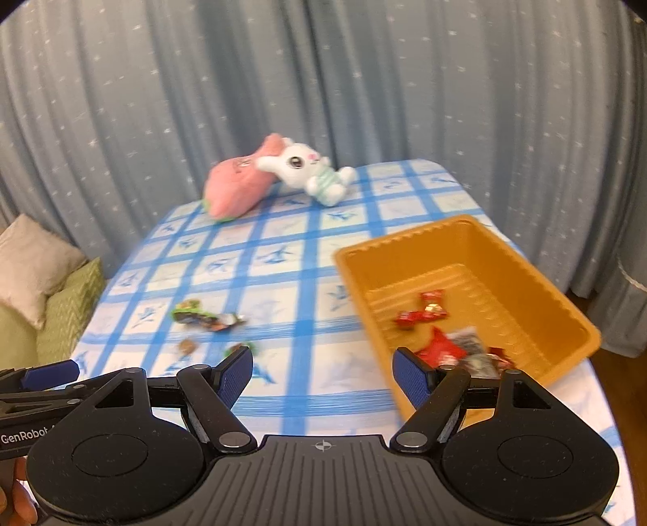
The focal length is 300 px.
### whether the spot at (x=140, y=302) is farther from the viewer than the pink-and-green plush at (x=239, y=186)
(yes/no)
No.

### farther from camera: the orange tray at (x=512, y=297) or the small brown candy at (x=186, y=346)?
The small brown candy.

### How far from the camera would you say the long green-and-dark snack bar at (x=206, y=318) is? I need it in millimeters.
405 millimeters.

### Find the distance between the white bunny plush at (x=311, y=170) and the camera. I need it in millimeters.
582 millimeters.

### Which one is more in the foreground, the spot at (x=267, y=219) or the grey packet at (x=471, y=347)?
The grey packet at (x=471, y=347).

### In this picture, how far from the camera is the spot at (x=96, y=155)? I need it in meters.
0.752 meters.

